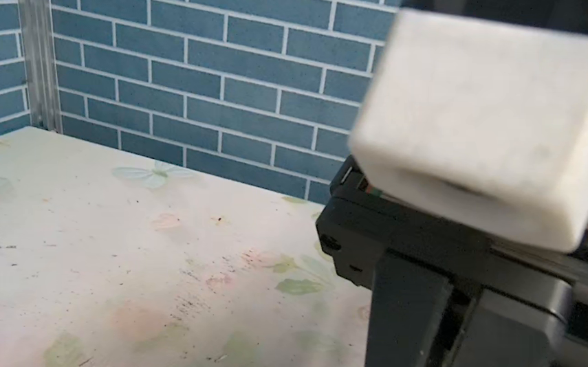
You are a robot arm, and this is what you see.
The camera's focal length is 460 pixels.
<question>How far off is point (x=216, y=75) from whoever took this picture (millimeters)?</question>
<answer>724 millimeters</answer>
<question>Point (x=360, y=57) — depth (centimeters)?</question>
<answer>65.3 centimeters</answer>
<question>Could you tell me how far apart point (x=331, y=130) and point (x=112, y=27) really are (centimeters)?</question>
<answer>37.8 centimeters</answer>
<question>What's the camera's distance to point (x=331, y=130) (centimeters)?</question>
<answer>69.9 centimeters</answer>
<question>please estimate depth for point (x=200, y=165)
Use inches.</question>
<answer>30.8 inches</answer>
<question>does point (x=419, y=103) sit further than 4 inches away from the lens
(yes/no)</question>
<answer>no</answer>
